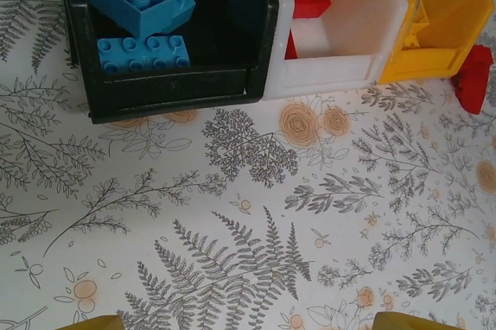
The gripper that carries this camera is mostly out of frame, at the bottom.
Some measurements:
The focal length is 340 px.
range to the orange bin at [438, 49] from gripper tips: 34.9 centimeters.
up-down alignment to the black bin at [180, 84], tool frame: Up 4.8 centimeters.
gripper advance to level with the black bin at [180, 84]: 15.6 centimeters.
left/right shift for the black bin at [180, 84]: Left 4.2 centimeters.
